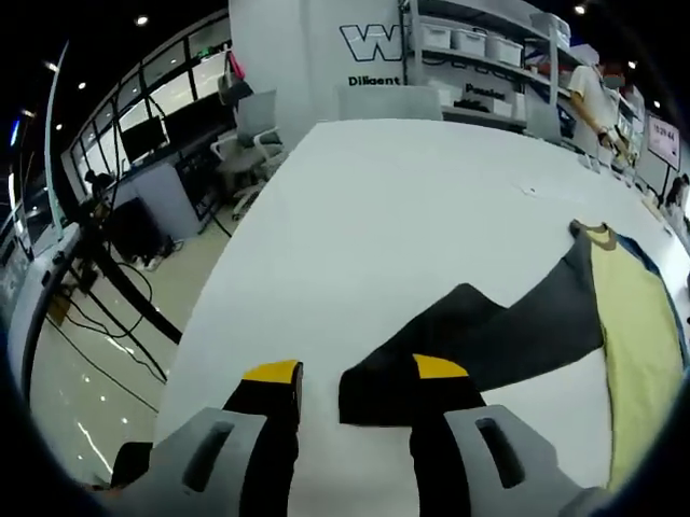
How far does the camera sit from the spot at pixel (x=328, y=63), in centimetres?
about 167.0 cm
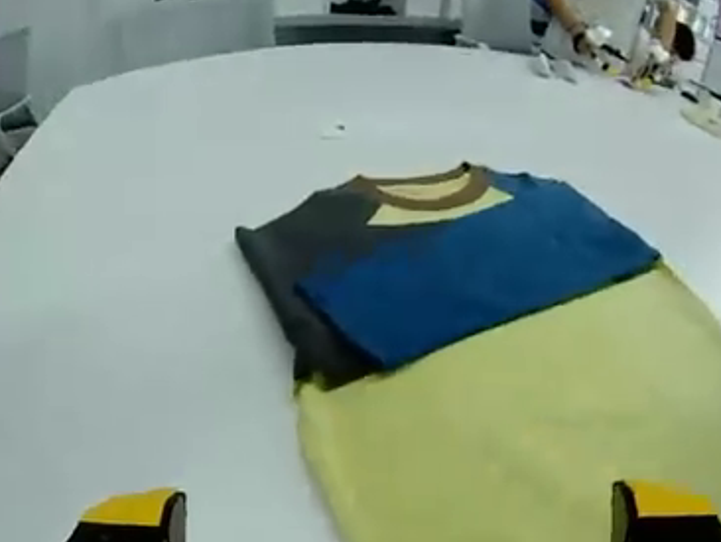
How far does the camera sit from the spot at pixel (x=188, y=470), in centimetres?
about 17.7 cm
